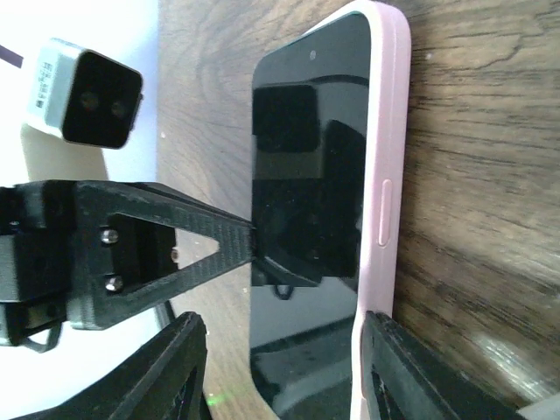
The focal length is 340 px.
The depth at the spot at pixel (382,204) is 3.6 inches.
The image puts the spot at pixel (138,166) at a depth of 21.5 inches.
The spot at pixel (466,114) appears at a camera distance of 3.2 inches.
